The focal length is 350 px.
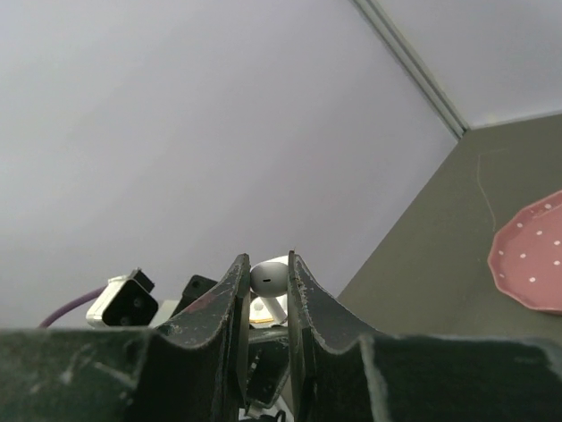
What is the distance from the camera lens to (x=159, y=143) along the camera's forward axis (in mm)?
654

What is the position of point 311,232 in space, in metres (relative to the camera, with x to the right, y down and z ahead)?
(0.066, 0.048, 0.762)

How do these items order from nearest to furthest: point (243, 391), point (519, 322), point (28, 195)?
point (243, 391) → point (519, 322) → point (28, 195)

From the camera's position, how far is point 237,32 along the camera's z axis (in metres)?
0.689

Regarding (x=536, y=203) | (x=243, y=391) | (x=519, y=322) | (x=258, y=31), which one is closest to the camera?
(x=243, y=391)

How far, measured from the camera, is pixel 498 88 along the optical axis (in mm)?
715

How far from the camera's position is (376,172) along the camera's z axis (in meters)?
0.807

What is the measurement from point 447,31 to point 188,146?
22.05 inches

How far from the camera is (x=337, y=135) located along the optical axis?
2.528 ft

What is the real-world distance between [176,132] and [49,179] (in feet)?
0.760

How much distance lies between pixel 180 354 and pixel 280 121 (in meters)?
0.717

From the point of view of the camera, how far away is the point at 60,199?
23.86 inches

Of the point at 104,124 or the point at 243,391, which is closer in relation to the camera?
the point at 243,391

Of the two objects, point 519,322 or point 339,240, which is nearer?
point 519,322

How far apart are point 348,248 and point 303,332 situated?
73.4cm

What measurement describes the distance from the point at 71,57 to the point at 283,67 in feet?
1.273

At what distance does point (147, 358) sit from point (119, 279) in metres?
0.287

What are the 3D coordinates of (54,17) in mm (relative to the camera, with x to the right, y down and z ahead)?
(-384, -328, 590)

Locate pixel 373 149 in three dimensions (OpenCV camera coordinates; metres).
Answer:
(0.212, -0.140, 0.801)

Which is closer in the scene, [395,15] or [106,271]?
[106,271]

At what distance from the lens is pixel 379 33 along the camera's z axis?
2.580ft

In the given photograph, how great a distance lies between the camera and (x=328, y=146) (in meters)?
0.765

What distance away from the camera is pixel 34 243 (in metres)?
0.597
